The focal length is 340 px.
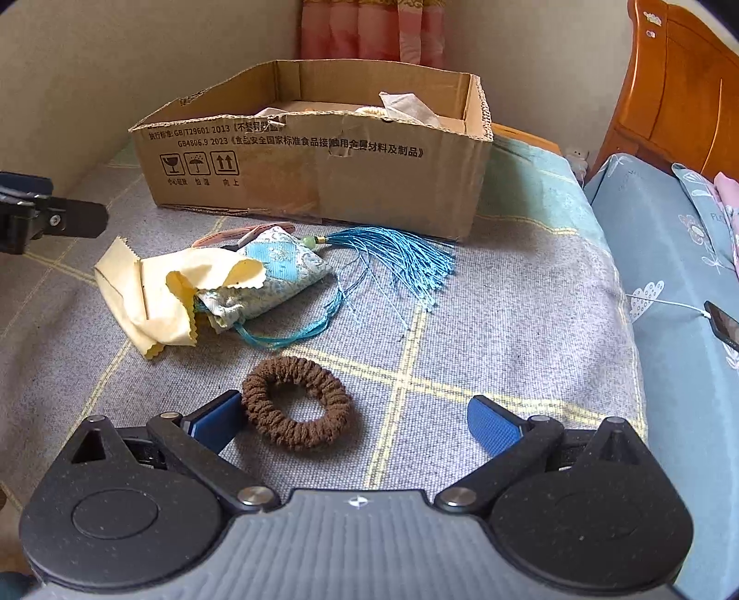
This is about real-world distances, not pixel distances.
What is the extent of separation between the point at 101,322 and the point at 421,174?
22.0cm

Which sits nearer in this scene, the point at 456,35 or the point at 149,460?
the point at 149,460

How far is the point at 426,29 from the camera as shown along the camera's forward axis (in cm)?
64.1

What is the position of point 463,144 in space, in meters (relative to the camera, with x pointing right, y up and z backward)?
(0.056, 0.092, -0.161)

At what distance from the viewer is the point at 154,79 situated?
0.346 metres

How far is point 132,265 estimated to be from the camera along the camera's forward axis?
198 millimetres

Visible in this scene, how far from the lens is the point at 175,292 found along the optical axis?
0.143 m

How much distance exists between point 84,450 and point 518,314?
0.688ft

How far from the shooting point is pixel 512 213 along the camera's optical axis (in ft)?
0.813

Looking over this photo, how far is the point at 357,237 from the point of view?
21.8 centimetres

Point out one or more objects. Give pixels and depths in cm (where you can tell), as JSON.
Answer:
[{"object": "blue sheet", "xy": [670, 277]}, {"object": "open cardboard box", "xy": [323, 176], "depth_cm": 19.9}, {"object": "brown hair scrunchie", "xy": [297, 409], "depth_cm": 15.1}, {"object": "yellow cloth", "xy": [147, 291]}, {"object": "blue tassel", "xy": [397, 254], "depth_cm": 21.3}, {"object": "blue patterned pouch", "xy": [276, 273], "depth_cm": 17.9}]

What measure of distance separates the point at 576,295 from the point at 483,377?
0.097 meters

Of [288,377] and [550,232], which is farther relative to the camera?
[550,232]

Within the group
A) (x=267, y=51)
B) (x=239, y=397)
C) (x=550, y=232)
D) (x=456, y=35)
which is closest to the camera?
(x=239, y=397)

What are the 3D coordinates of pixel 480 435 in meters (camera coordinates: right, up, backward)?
(0.048, -0.047, -0.124)

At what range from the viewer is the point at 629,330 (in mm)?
185

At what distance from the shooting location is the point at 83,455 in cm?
6.4

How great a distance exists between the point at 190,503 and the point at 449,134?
186mm
